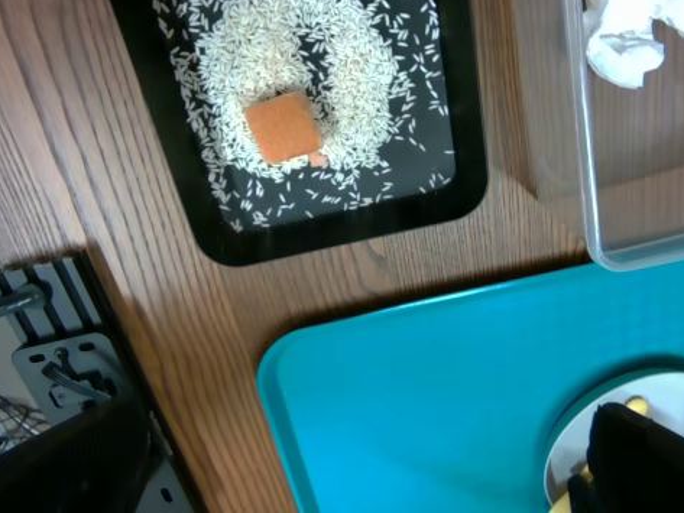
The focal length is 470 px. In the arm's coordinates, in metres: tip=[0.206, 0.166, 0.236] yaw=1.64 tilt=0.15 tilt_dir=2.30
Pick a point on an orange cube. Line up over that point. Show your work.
Orange cube: pixel (282, 123)
Spot straight below the gripper: (326, 177)
Error right in the image ≈ -0.026 m
Error up in the image ≈ 0.038 m
Image right, in the arm's axes = (cos(yaw), sin(yaw)) = (cos(1.64), sin(1.64)) = (-0.069, 0.998)
Image up, in the arm's axes = (-sin(yaw), cos(yaw)) = (-0.998, -0.069)
Move = error right · image right + error up · image up = -0.026 · (-0.069, 0.998) + 0.038 · (-0.998, -0.069) = (-0.036, -0.029) m
Goal = tip + move = (0.206, 0.166) + (-0.036, -0.029) = (0.170, 0.137) m
Length of the move = √((-0.036)² + (-0.029)²) = 0.046 m
Lined up before the move (within 0.02 m)? 0.046 ≥ 0.02, so no
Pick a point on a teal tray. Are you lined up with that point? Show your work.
Teal tray: pixel (420, 390)
Spot straight below the gripper: (326, 177)
Error right in the image ≈ 0.073 m
Error up in the image ≈ -0.181 m
Image right, in the arm's axes = (cos(yaw), sin(yaw)) = (cos(1.64), sin(1.64)) = (-0.069, 0.998)
Image up, in the arm's axes = (-sin(yaw), cos(yaw)) = (-0.998, -0.069)
Move = error right · image right + error up · image up = 0.073 · (-0.069, 0.998) + (-0.181) · (-0.998, -0.069) = (0.176, 0.085) m
Goal = tip + move = (0.206, 0.166) + (0.176, 0.085) = (0.382, 0.251) m
Length of the move = √(0.176² + 0.085²) = 0.195 m
Lined up (within 0.02 m)? 0.195 ≥ 0.02, so no
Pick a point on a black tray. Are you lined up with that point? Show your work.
Black tray: pixel (253, 246)
Spot straight below the gripper: (326, 177)
Error right in the image ≈ -0.052 m
Error up in the image ≈ -0.046 m
Image right, in the arm's axes = (cos(yaw), sin(yaw)) = (cos(1.64), sin(1.64)) = (-0.069, 0.998)
Image up, in the arm's axes = (-sin(yaw), cos(yaw)) = (-0.998, -0.069)
Move = error right · image right + error up · image up = -0.052 · (-0.069, 0.998) + (-0.046) · (-0.998, -0.069) = (0.049, -0.049) m
Goal = tip + move = (0.206, 0.166) + (0.049, -0.049) = (0.255, 0.117) m
Length of the move = √(0.049² + (-0.049)²) = 0.069 m
Lined up (within 0.02 m)? 0.069 ≥ 0.02, so no
